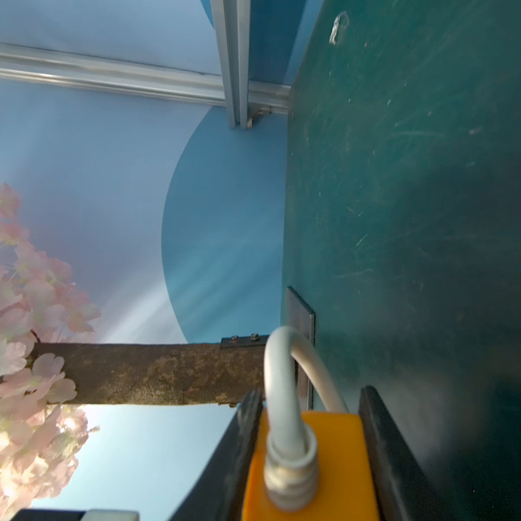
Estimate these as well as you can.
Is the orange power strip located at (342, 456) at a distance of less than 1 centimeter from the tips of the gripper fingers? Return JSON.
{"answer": false}

